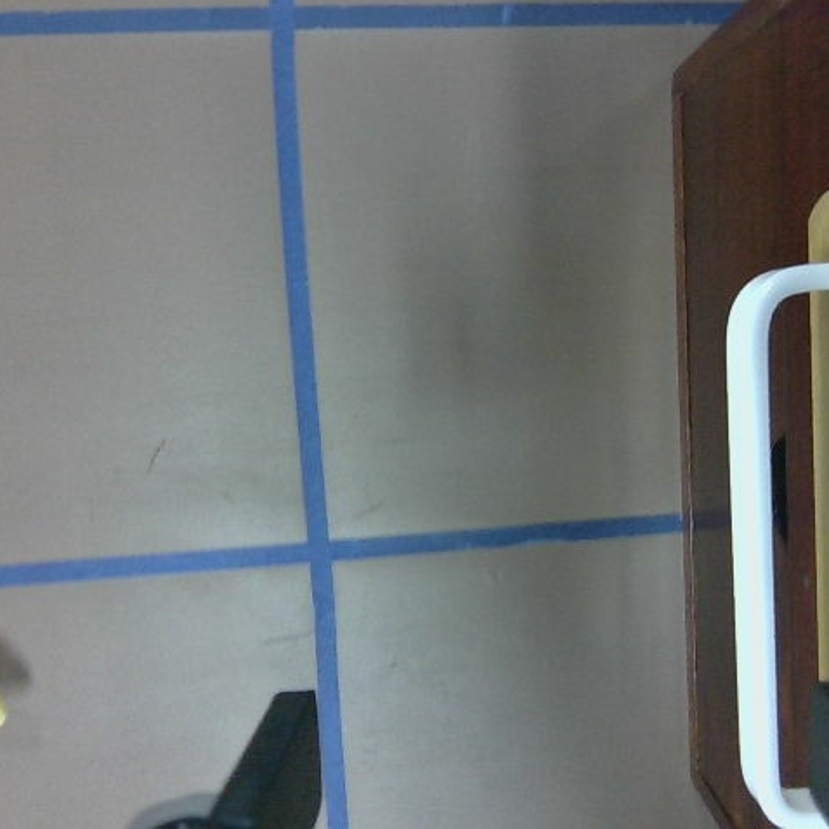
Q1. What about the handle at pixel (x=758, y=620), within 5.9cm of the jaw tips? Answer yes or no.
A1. No

